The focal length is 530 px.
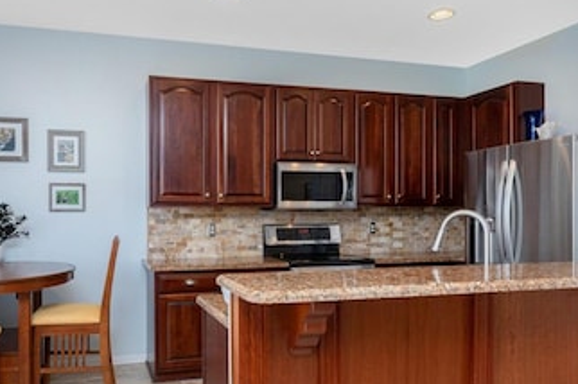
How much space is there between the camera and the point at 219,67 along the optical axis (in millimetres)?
4453

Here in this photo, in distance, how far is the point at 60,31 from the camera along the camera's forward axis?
157 inches

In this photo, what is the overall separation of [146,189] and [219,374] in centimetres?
250

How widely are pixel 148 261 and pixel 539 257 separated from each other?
2.73 m

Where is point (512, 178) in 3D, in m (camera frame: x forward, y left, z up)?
(3.59, -1.45, 0.08)

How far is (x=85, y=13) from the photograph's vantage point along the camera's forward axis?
144 inches

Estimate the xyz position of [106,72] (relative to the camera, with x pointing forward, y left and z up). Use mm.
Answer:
(4123, 1450, 940)

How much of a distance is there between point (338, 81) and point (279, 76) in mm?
566

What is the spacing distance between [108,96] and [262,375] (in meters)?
3.21

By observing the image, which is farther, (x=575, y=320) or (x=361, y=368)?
(x=575, y=320)

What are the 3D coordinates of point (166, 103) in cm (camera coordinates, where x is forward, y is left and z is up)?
(391, 93, 66)

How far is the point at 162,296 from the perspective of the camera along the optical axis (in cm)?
365

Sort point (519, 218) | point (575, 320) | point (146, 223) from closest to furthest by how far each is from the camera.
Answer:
1. point (575, 320)
2. point (519, 218)
3. point (146, 223)

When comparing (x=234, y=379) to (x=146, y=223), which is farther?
(x=146, y=223)

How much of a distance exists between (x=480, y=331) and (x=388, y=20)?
277cm

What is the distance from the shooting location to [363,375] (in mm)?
1645

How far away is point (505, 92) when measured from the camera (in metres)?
4.34

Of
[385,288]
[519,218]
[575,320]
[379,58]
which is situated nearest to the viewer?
[385,288]

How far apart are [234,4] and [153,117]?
100cm

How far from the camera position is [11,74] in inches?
153

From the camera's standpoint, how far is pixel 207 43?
173 inches

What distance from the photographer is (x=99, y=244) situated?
159 inches

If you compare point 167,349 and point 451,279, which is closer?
point 451,279
